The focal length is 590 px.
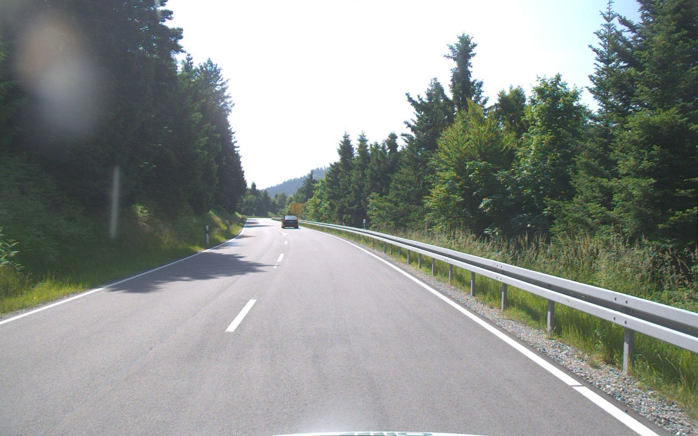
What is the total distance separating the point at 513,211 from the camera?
93.6 ft

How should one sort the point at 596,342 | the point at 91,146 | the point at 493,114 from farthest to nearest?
the point at 493,114
the point at 91,146
the point at 596,342

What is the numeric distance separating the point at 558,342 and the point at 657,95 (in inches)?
428

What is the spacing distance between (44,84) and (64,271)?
341 inches

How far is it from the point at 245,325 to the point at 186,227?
108ft

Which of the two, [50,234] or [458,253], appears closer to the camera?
[458,253]

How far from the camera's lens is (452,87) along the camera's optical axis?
39.6 metres

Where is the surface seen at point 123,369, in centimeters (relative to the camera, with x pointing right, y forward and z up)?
(-230, 585, -147)

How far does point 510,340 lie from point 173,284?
28.4 feet

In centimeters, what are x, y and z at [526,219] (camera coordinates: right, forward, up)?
(809, 2764, -23)

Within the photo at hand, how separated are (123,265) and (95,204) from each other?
18.0ft

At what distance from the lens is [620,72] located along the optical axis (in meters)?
18.9

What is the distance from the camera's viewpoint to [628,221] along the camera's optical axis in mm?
15770

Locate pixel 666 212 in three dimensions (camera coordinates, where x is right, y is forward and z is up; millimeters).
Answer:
(8280, 15572, 55)

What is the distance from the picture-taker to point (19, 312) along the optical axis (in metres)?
10.2

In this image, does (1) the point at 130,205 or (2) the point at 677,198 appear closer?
(2) the point at 677,198

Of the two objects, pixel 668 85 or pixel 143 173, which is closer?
pixel 668 85

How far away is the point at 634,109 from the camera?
18962 millimetres

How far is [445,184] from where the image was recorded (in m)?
38.8

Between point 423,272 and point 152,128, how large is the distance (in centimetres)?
1778

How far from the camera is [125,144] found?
26306 mm

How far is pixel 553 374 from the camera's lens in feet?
18.8

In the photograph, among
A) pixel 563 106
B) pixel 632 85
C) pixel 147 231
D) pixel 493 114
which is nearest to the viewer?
pixel 632 85
